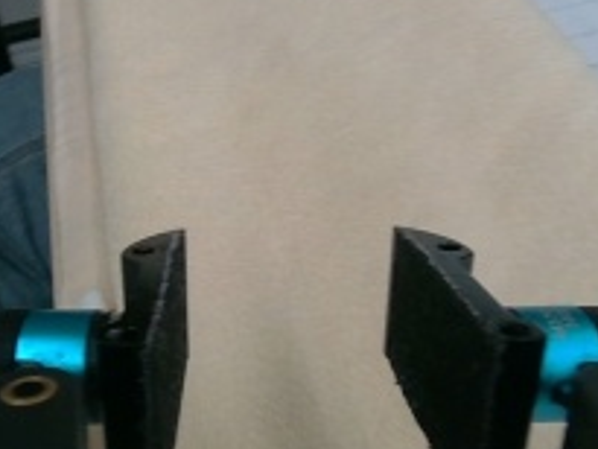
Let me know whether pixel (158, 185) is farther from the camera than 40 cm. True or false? False.
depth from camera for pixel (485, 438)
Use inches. Depth: 3.0 in.
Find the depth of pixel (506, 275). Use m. Maybe 0.206 m.
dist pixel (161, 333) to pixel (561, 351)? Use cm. Best guess: 4.9 cm.
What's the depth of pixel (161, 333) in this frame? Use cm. Approximately 8.1 cm.
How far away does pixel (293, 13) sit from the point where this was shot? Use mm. I'd estimate 302 mm.
